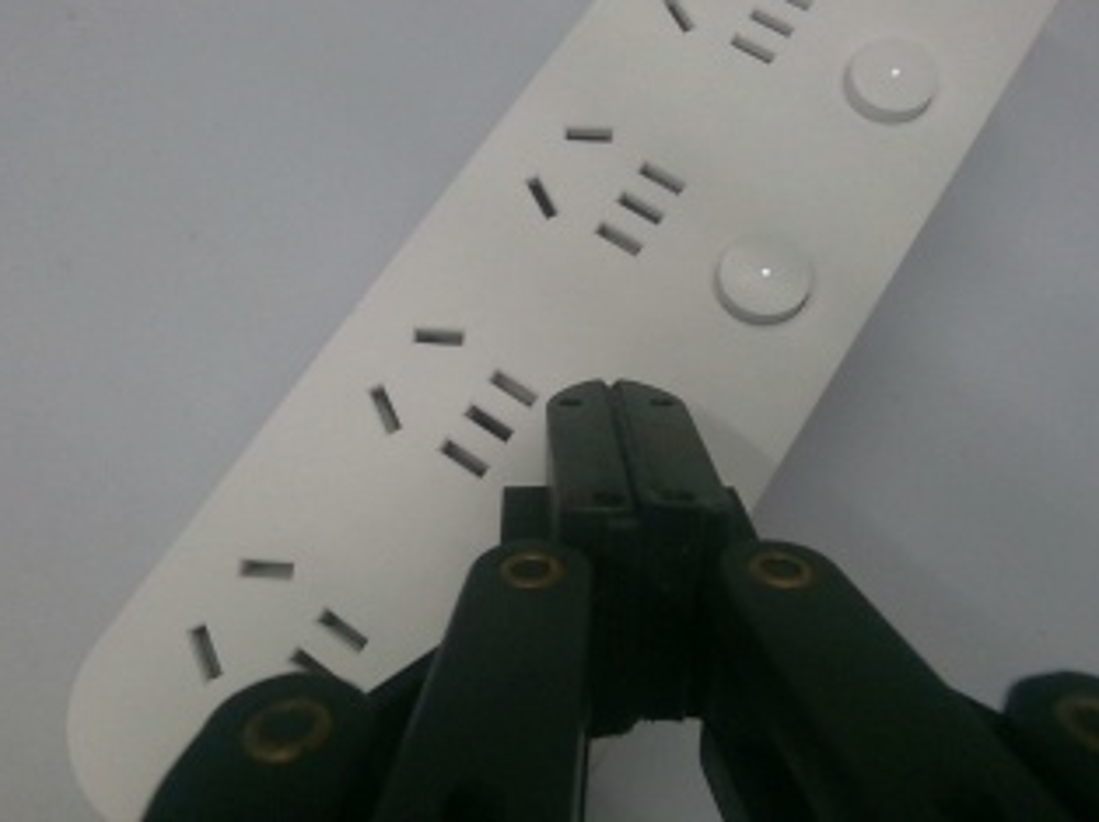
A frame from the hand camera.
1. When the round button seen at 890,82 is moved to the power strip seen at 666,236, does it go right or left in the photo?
Left.
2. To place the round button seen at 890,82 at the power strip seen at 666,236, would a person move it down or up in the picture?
Down.
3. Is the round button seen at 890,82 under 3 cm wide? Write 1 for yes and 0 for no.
1
